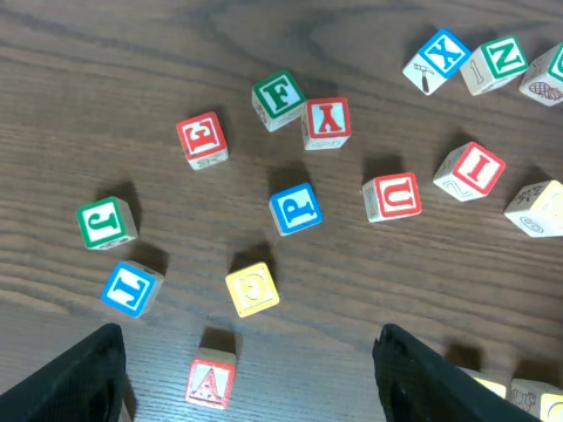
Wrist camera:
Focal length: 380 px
Suppose the image were accidentally flipped horizontally. Would the red-framed cube at (201, 134) then show up to the right or left of the blue-framed cube at (294, 205)?
right

If a sheet slid horizontally across the camera's lens and covered the red-framed cube at (201, 134) before the blue-framed cube at (294, 205), which side did it come in from, left or right?
left

